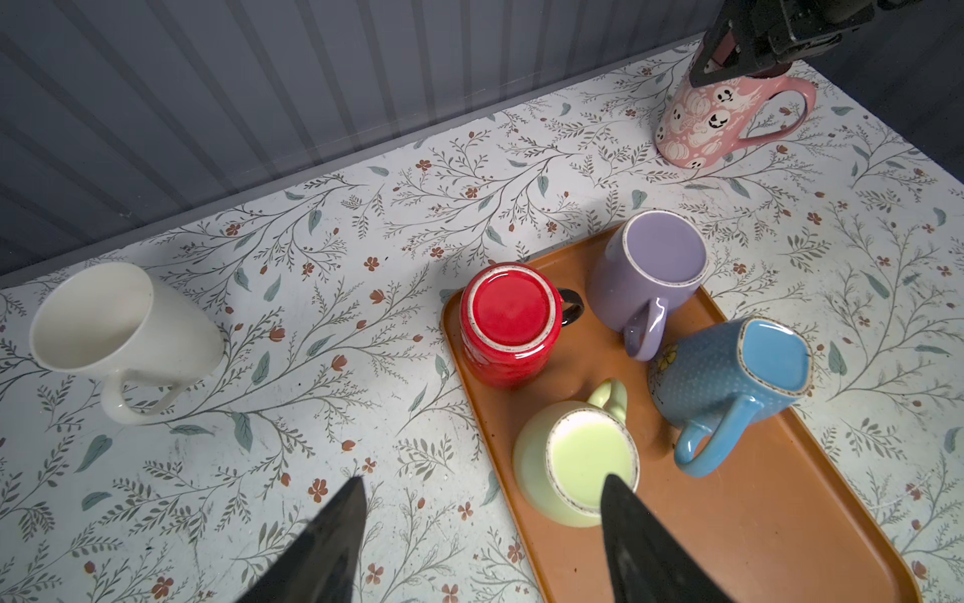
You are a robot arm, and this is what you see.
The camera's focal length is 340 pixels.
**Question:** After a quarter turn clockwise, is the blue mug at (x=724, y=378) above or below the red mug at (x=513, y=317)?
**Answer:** below

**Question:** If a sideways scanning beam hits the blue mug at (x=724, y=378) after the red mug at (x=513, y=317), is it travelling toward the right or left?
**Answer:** right

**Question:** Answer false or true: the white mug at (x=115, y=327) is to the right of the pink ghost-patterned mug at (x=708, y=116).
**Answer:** false

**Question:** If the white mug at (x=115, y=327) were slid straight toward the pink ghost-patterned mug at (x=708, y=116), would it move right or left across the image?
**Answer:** right

